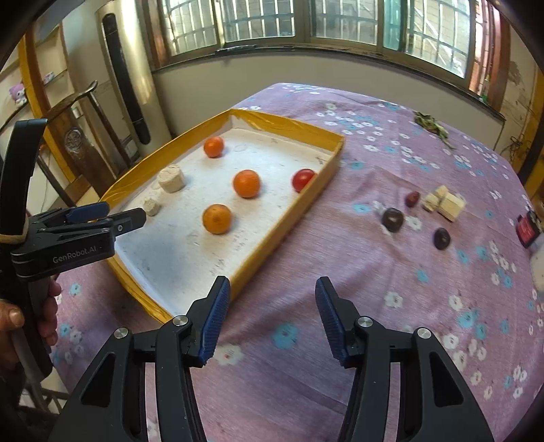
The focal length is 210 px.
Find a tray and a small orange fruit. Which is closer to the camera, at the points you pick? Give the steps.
Tray: pixel (169, 264), depth ≈ 20.2 cm
Small orange fruit: pixel (246, 183), depth ≈ 23.8 cm
Comparison: 20.2 < 23.8
Closer: tray
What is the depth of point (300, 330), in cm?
15.9
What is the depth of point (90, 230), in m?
0.10
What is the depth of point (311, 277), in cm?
18.9
